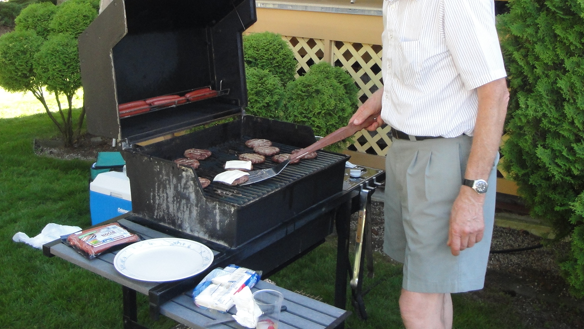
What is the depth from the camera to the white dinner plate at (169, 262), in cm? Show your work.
Opposite edges: (113, 260), (213, 260)
Actual span parallel to the image plane ≈ 38.1 cm
Apparent span = 213 - 113 = 100 px
Focal length ≈ 640 px
Distance = focal length * actual span / apparent span = 640 * 38.1 / 100 = 243.8 cm
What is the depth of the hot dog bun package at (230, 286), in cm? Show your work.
Opposite edges: (194, 302), (260, 271)
Actual span parallel to the image plane ≈ 25.8 cm
Apparent span = sqrt((260 - 194)^2 + (302 - 271)^2) = 73 px
Distance = focal length * actual span / apparent span = 640 * 25.8 / 73 = 226.2 cm
